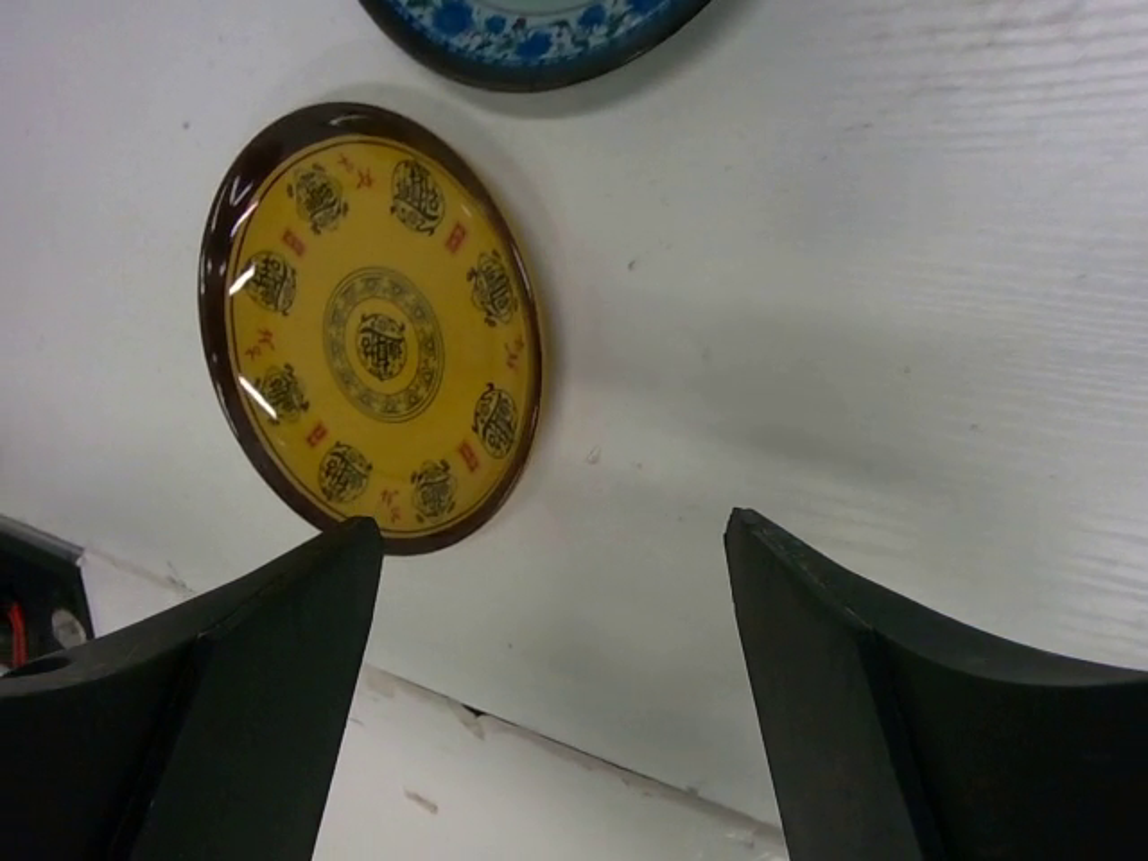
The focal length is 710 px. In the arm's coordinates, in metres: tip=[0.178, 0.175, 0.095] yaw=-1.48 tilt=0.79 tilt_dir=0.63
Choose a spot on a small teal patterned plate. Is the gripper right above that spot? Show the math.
Small teal patterned plate: at (485, 43)
Going straight down, the gripper lands at: (670, 455)
Offset right in the picture ≈ -0.049 m
Offset up in the picture ≈ 0.115 m
Picture right, in the arm's axes = (cos(yaw), sin(yaw)) = (cos(-1.48), sin(-1.48)) = (0.091, -0.996)
Picture up, in the arm's axes = (-sin(yaw), cos(yaw)) = (0.996, 0.091)
Move = offset right × picture right + offset up × picture up = -0.049 × (0.091, -0.996) + 0.115 × (0.996, 0.091) = (0.110, 0.059) m
New position = tip + move = (0.178, 0.175) + (0.110, 0.059) = (0.288, 0.234) m
Distance to move = √(0.110² + 0.059²) = 0.125 m
Lined up (within 0.02 m)? 0.125 ≥ 0.02, so no
